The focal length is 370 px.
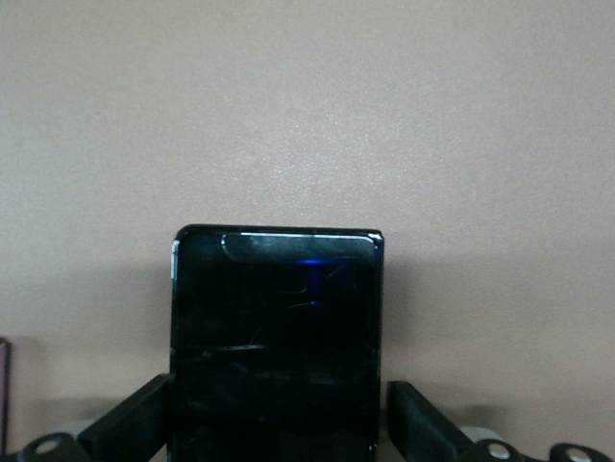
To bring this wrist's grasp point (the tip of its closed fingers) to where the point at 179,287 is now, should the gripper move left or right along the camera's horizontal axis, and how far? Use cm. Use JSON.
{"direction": "left", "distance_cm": 3.1}

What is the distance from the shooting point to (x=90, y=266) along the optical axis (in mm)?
133

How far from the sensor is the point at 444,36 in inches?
5.07

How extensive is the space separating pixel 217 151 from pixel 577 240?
0.130 metres

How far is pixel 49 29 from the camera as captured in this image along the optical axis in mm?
131

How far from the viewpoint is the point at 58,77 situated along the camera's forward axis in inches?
5.18

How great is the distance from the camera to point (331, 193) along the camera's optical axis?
0.131m

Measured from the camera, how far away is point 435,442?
10.3 cm

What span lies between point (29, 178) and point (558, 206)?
18.9cm

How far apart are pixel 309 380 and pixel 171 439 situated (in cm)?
4.9

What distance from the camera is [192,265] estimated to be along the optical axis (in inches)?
4.62

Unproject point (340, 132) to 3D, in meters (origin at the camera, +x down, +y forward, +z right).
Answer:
(-0.036, 0.131, 0.011)

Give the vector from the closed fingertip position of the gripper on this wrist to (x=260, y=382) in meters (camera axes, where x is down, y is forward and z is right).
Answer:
(-0.016, -0.047, -0.005)

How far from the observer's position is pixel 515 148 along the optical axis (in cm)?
12.9

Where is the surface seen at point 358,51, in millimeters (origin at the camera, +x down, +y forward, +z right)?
(-64, 130, 17)

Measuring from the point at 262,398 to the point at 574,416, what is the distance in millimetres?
110

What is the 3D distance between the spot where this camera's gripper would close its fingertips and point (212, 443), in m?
0.051

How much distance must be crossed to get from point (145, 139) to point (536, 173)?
13.9cm

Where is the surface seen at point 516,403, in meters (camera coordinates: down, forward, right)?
(0.060, 0.131, 0.073)

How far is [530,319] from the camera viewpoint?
0.131m
